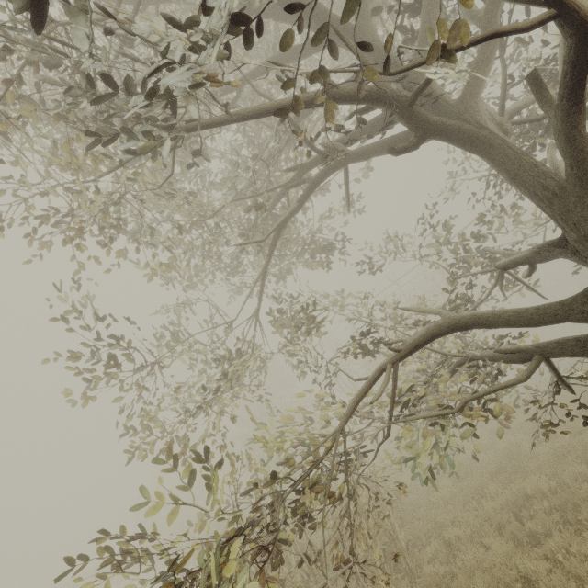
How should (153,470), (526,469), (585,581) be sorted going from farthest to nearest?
(153,470) > (526,469) > (585,581)

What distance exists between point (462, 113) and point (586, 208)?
1904mm

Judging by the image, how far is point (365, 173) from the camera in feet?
21.9

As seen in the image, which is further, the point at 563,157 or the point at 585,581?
the point at 585,581

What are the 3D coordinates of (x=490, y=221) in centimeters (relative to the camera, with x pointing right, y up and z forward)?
(462, 170, 692)

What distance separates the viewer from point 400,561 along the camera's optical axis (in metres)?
6.76

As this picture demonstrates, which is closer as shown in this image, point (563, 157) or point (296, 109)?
point (296, 109)

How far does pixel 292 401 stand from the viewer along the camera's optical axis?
1113 inches

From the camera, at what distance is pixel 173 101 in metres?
2.63

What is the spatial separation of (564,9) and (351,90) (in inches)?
66.0

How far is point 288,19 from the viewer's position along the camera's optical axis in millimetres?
4922

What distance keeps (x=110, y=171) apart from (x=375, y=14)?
4447 millimetres

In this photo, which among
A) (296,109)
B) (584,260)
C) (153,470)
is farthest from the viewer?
(153,470)

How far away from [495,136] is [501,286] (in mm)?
3716

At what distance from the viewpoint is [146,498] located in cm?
310

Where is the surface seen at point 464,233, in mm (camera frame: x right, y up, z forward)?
(3822, 1350, 6594)

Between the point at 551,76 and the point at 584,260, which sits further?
the point at 551,76

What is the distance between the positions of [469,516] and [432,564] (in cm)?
166

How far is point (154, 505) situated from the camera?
10.3 ft

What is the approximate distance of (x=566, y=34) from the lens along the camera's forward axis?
2209mm

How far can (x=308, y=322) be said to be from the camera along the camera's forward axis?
5676mm

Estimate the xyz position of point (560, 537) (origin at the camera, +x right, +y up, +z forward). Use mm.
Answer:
(4918, -4495, 5418)

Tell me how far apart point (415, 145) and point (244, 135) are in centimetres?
524
